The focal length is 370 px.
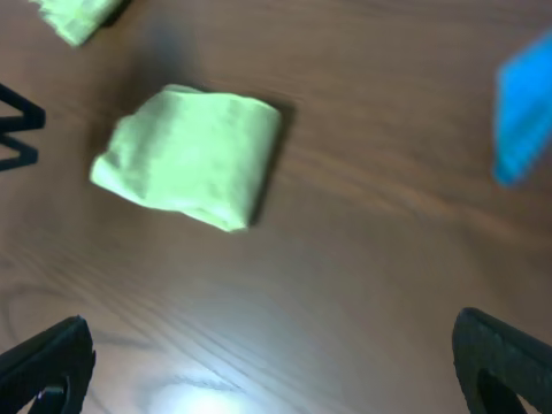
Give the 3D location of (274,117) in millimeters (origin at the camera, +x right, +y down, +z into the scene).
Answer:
(-2, -81, 341)

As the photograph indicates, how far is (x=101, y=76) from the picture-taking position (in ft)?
1.518

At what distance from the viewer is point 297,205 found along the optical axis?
335 millimetres

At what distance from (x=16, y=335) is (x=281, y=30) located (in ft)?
1.400

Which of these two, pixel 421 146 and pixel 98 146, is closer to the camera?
pixel 421 146

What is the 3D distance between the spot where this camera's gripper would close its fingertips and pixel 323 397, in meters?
0.219

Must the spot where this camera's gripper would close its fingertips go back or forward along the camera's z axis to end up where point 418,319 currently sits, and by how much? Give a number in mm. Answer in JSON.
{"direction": "forward", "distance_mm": 185}

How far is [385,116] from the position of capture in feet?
1.108

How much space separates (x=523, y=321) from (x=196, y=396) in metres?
0.254

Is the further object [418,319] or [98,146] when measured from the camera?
[98,146]

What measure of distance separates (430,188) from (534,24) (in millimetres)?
173

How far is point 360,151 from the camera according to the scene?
33.4 cm

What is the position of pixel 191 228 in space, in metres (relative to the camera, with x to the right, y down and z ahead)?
(-0.082, 0.020, 0.357)

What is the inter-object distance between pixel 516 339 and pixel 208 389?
0.282 metres

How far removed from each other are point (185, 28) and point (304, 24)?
15.0cm

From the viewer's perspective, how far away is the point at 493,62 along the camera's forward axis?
0.325 metres

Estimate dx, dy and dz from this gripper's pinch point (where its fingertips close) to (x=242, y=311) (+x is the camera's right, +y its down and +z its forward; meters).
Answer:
(-0.026, 0.055, 0.224)

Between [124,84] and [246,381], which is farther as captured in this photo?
[124,84]

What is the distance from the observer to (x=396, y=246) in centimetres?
30.1

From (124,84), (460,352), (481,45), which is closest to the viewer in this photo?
(460,352)

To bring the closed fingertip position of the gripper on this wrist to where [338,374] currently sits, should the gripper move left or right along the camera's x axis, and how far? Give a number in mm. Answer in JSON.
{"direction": "right", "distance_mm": 51}

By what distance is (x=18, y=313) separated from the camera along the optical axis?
38.4cm

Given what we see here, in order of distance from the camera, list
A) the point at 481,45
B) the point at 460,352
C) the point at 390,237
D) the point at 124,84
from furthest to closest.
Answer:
the point at 124,84 > the point at 481,45 > the point at 390,237 > the point at 460,352

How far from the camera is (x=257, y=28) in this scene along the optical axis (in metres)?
0.415

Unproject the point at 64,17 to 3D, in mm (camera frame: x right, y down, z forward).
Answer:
(-285, -256, 489)

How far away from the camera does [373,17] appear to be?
376 millimetres

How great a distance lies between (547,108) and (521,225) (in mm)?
87
